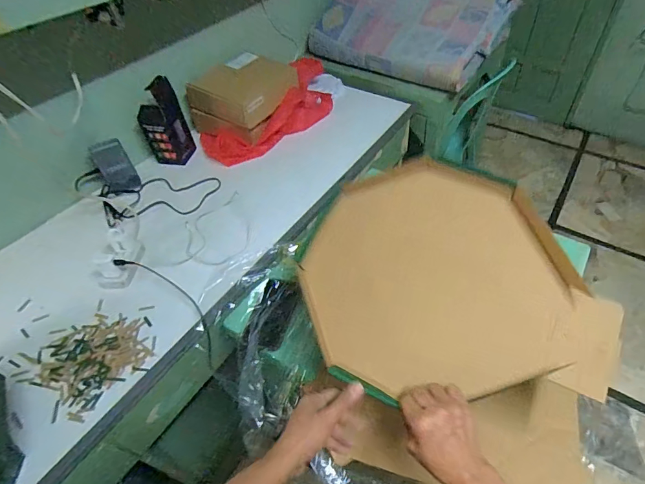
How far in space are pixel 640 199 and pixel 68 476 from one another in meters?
2.52

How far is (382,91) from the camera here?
1.33 metres

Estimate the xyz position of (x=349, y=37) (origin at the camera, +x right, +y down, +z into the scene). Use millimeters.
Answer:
(104, -759, 1424)

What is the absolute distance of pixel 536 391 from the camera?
1.935ft

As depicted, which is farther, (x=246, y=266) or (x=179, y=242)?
(x=179, y=242)

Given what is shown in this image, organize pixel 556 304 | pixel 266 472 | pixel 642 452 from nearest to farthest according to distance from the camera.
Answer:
pixel 266 472
pixel 556 304
pixel 642 452

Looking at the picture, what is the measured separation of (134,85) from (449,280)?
972 mm

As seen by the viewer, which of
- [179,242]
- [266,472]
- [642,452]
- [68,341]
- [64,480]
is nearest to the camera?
[266,472]

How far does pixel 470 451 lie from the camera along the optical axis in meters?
0.41

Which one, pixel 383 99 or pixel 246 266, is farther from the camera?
pixel 383 99

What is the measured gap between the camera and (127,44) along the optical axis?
1.02m

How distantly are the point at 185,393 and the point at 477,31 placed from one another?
140.3 cm

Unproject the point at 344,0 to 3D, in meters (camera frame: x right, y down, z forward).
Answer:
(0.088, -0.910, 1.448)

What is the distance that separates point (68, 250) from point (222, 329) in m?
0.62

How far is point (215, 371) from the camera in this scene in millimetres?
892

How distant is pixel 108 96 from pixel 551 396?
1.17 m

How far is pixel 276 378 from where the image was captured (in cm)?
70.6

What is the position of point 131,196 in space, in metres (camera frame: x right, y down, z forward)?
(-0.501, -0.121, 1.080)

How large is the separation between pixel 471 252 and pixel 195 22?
1091mm

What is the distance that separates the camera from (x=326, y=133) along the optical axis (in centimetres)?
125.7

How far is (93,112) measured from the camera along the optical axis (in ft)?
3.25

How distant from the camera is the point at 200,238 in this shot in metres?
0.97
